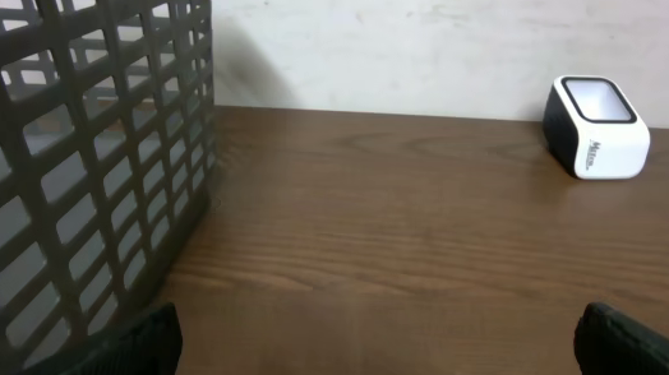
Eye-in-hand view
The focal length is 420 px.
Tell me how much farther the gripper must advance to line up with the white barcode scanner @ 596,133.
Along the gripper's pointing direction, the white barcode scanner @ 596,133 lies ahead of the fingertips by 36.1 centimeters.
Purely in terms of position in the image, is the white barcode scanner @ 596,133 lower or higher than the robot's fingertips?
In the image, the white barcode scanner @ 596,133 appears higher than the robot's fingertips.
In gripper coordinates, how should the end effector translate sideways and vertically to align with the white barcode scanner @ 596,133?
To center the white barcode scanner @ 596,133 on the tool axis, the gripper moves 24.2 centimeters right and 8.4 centimeters down.
